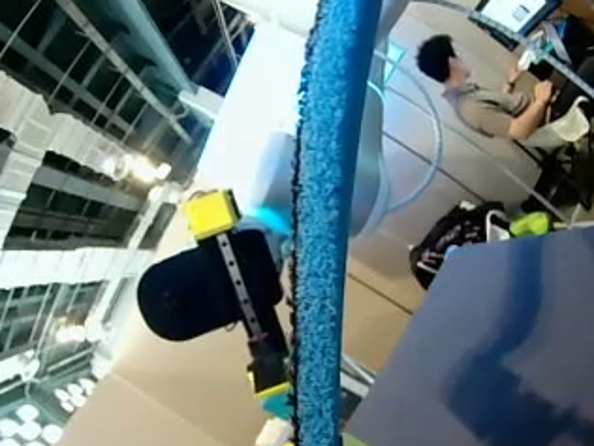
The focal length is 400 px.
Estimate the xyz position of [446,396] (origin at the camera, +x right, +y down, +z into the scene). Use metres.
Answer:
(0.249, 0.284, 0.583)

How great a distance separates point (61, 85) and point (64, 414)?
199.57 inches

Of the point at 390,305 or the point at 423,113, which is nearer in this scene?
the point at 423,113

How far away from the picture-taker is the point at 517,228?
1.928 metres

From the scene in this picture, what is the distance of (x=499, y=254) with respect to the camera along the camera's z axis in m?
0.712

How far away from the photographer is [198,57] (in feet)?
20.380

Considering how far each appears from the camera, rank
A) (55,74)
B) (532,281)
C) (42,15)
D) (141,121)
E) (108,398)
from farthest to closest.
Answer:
(141,121) > (55,74) > (42,15) > (108,398) > (532,281)

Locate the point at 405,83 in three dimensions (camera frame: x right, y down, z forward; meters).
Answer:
(0.542, -0.738, 1.930)

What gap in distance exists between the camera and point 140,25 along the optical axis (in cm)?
461.7

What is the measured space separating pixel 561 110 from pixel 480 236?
0.748m

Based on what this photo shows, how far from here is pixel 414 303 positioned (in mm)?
2255

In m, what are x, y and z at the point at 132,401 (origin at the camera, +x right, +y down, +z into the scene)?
(-1.184, 1.203, 2.419)

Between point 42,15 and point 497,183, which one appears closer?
point 497,183

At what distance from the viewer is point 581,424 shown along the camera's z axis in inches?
11.18

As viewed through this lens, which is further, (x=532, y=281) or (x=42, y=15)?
(x=42, y=15)

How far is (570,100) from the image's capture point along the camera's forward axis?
1454 mm

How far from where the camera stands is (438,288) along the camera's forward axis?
0.924m

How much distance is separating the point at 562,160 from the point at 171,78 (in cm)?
560.8

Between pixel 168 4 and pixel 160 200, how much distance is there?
3313 mm

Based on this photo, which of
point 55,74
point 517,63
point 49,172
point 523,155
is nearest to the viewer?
point 523,155

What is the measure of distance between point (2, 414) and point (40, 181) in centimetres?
378.1

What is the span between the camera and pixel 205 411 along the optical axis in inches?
98.27

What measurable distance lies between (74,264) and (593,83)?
6.476m
